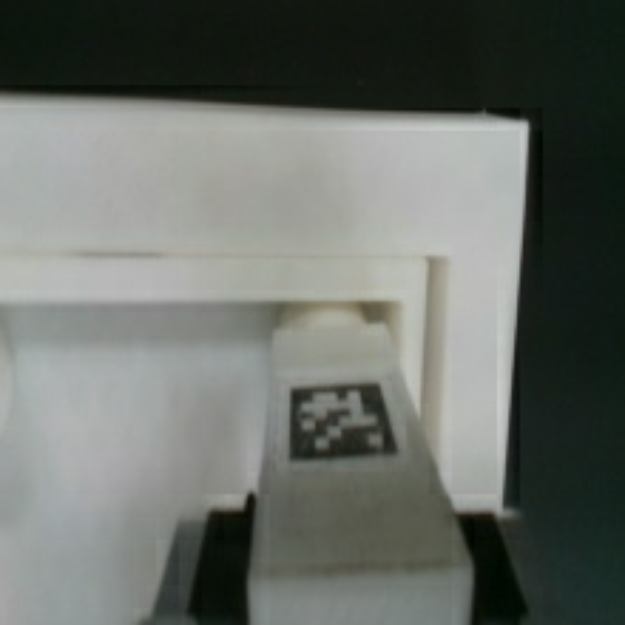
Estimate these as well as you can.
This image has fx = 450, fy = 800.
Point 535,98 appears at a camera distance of 14.7 cm.
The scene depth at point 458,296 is 12.5 cm.
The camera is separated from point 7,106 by 10.9 cm.
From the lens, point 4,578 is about 15.9 cm away.
